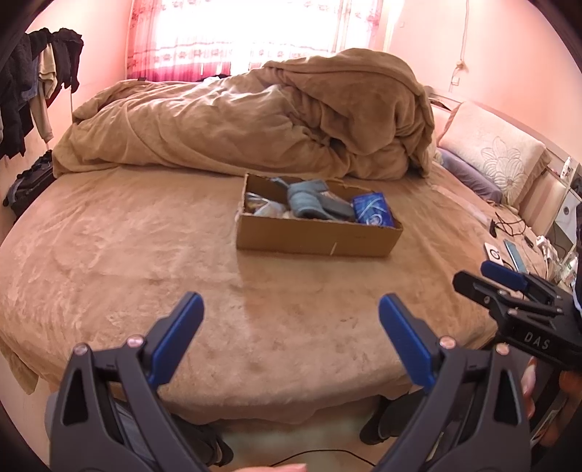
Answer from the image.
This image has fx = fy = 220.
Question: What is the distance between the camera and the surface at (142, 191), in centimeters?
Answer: I'd say 40.4 cm.

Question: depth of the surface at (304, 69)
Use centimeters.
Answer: Looks like 41.5 cm.

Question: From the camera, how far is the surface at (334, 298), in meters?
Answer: Its depth is about 0.288 m.

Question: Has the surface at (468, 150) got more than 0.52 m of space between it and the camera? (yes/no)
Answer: Yes.

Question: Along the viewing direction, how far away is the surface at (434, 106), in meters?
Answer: 1.301 m, roughly.

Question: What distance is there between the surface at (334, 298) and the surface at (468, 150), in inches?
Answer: Straight line: 52.7 in.

